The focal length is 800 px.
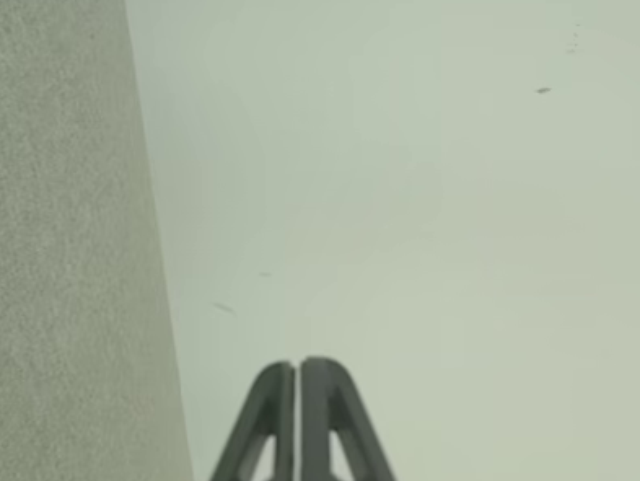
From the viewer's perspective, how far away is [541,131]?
0.501 meters

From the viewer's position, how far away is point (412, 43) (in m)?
0.489

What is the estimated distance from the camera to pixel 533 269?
53.3 centimetres

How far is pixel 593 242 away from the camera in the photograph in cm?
52.3

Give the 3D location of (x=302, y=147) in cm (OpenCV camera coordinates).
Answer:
(-1.2, -5.8, 51.6)

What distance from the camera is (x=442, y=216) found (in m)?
0.525

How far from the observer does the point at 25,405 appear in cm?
26.8

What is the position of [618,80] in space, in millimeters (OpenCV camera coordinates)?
(176, -93, 489)

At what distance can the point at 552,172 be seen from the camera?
0.509 m

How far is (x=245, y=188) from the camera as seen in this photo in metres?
0.530

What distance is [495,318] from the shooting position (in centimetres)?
55.0

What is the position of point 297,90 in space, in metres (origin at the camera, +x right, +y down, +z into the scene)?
(-0.014, -0.091, 0.504)
